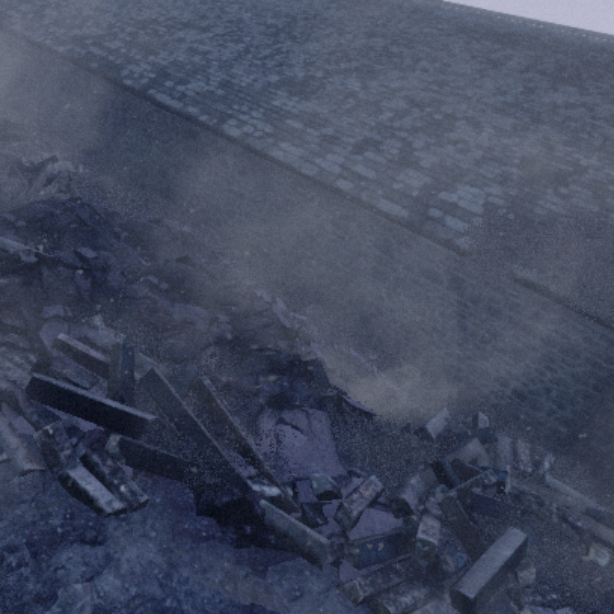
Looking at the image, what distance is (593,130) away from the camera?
36.8ft

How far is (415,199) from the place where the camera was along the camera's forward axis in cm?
1047

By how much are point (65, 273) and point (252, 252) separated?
20.3ft

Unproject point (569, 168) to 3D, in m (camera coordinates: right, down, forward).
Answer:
(5.75, -3.10, 10.62)

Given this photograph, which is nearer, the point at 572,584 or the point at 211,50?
the point at 572,584

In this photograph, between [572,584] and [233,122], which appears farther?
[233,122]

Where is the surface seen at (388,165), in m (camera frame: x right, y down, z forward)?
(1.91, -3.38, 11.15)

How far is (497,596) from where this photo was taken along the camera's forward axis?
5759 millimetres

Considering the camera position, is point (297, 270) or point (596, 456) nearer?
point (596, 456)

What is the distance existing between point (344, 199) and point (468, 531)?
7181 millimetres

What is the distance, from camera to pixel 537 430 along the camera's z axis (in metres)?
9.56

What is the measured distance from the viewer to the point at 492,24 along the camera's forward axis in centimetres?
1451

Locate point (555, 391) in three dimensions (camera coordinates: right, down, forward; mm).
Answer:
(4502, 1465, 9312)

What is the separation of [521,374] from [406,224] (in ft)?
11.9

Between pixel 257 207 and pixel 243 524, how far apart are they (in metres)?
8.57

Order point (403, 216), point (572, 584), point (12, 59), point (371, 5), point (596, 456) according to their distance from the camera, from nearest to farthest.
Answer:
point (572, 584) → point (596, 456) → point (403, 216) → point (371, 5) → point (12, 59)

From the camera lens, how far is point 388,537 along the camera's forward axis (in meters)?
5.55

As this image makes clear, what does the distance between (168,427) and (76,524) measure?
147cm

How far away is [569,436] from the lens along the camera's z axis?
9.31 metres

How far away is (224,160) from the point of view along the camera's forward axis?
12691 mm

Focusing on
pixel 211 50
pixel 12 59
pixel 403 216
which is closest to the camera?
pixel 403 216

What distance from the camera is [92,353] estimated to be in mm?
5842

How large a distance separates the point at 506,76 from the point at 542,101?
55.7 inches
